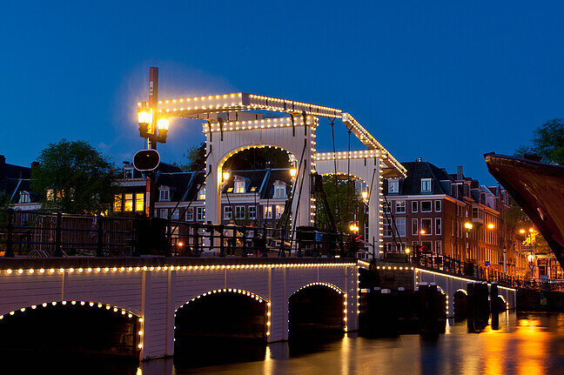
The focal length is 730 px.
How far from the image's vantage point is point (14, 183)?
70.2 metres

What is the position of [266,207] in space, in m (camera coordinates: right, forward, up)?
(-1.24, 60.53, -1.66)

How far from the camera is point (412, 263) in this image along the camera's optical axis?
31513 mm

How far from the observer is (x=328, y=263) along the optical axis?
24.4 metres

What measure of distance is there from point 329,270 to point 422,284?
5551 millimetres

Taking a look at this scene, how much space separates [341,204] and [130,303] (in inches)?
1443

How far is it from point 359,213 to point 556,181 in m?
49.9

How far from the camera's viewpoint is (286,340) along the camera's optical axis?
21.9 meters

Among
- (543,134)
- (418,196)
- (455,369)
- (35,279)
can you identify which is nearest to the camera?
(35,279)

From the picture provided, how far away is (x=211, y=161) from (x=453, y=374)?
38.7ft

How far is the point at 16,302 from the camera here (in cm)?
1282

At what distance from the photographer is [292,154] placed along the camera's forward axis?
912 inches

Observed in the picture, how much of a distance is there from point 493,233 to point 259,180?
29364 mm

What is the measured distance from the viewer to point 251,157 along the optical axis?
66.6 meters

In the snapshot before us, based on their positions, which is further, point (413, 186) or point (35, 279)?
point (413, 186)

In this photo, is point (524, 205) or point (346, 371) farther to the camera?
point (346, 371)

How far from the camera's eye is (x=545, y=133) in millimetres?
48006

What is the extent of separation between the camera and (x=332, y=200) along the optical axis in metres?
51.6

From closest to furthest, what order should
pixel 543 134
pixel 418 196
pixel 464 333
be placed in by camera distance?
pixel 464 333
pixel 543 134
pixel 418 196

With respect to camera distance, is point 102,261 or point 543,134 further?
point 543,134

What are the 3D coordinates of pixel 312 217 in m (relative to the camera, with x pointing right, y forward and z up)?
(1.01, 24.31, -1.02)

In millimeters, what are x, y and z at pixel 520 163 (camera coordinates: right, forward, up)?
(1444, 4315, 148)

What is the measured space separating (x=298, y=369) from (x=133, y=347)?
3.75 meters
